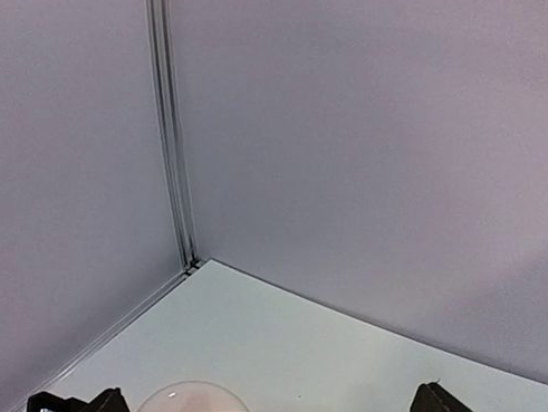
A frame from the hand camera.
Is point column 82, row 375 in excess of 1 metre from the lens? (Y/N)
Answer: N.
